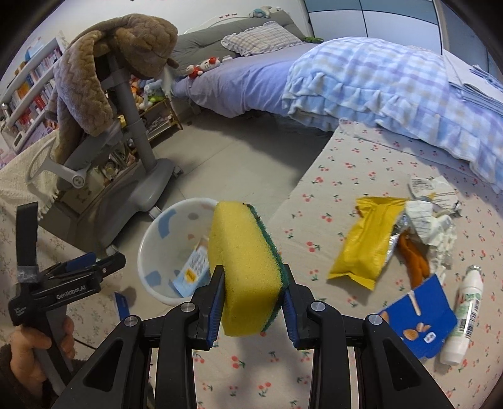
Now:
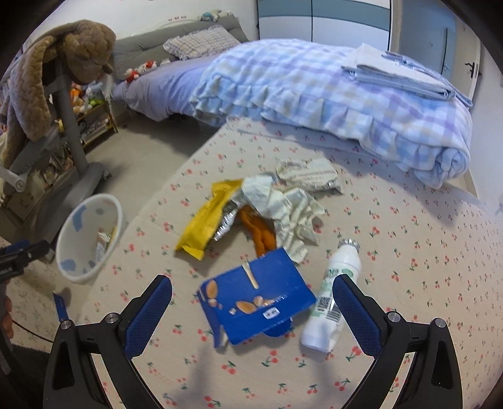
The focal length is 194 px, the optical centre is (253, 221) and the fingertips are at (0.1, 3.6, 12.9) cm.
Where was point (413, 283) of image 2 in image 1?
out of view
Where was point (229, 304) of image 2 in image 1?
[398, 333]
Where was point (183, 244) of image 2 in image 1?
[346, 272]
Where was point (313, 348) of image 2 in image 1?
[449, 363]
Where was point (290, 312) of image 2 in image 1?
[442, 335]
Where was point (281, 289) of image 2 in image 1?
[436, 314]
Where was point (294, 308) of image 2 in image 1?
[445, 331]
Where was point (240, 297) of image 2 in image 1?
[406, 326]
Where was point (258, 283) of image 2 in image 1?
[420, 310]
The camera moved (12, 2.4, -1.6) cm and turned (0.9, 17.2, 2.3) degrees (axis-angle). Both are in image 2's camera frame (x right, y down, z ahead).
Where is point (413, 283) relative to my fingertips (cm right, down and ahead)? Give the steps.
In image 1: out of view, so can't triangulate
Depth ~ 17.7 cm
Right of the camera ~ 20.7 cm
Down from the camera ~ 8.0 cm
From the fingertips = (right, down, depth) - fingertips = (20.7, 8.0, 17.7) - (0.1, 3.6, 12.9) = (20.6, 4.4, 4.8) cm
Between the fingers? no
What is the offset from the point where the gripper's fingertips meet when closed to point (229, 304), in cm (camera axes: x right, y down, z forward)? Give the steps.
In image 1: (398, 333)
Lens distortion: too large to triangulate
Depth ~ 16.7 cm
Right of the camera ~ -2.2 cm
Down from the camera ~ 7.7 cm
From the fingertips = (right, down, depth) - fingertips = (-2.2, 7.7, 16.7) - (0.1, 3.6, 12.9) = (-2.3, 4.1, 3.8) cm
Between the fingers? no
